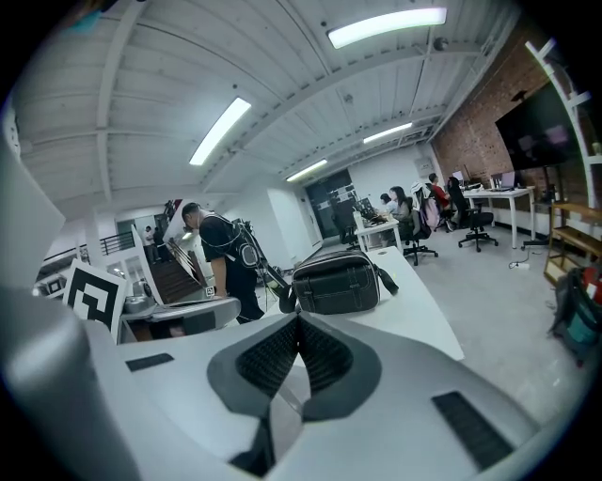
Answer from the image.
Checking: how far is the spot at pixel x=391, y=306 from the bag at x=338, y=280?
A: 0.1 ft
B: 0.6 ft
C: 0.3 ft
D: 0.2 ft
B: 0.6 ft

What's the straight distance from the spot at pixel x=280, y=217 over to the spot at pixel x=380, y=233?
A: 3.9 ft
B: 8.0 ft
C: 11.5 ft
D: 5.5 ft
B: 8.0 ft

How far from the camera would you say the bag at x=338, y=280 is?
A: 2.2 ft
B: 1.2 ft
B: 1.2 ft

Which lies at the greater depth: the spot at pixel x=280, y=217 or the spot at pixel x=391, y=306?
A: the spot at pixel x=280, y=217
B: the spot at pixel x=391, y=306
A: the spot at pixel x=280, y=217

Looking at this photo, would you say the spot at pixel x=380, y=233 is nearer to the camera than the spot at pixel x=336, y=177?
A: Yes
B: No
A: Yes

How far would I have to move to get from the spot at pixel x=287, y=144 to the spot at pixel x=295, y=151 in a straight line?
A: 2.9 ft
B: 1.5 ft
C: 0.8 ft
B: 1.5 ft

